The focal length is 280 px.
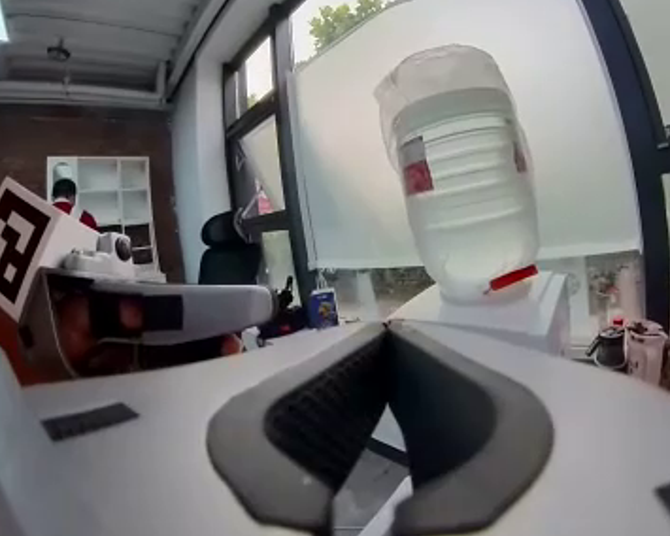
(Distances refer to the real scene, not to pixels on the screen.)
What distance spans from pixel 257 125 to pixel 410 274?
1593mm

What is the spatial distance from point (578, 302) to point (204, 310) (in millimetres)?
1217

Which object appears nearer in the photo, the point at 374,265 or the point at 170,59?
the point at 374,265

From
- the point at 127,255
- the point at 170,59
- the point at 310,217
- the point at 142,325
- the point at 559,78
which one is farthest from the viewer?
the point at 170,59

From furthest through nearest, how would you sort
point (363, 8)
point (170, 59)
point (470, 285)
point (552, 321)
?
point (170, 59) > point (363, 8) > point (470, 285) > point (552, 321)

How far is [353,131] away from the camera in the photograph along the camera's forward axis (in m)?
1.304

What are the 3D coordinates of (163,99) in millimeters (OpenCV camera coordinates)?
(-1883, -1621, 2495)

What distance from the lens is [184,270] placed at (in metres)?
3.115

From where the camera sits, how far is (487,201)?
40.6 centimetres

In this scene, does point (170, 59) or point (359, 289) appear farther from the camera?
point (170, 59)

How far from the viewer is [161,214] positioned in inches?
114.38

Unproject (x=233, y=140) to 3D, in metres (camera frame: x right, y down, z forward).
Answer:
(-0.906, -1.036, 2.258)

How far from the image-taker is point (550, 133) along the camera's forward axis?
0.683 m

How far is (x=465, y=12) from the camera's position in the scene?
72.0 centimetres

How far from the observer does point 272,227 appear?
197.5 centimetres

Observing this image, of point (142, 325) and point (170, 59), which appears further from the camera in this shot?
point (170, 59)

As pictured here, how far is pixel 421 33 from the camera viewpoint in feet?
2.887

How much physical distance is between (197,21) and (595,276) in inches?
115.88

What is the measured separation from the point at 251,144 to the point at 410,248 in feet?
5.267

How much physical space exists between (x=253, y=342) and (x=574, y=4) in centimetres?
231.9

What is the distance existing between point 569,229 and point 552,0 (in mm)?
796

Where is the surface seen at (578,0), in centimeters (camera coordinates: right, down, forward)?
(72.6, -76.5, 41.4)

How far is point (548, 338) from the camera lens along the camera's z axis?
34.2 cm
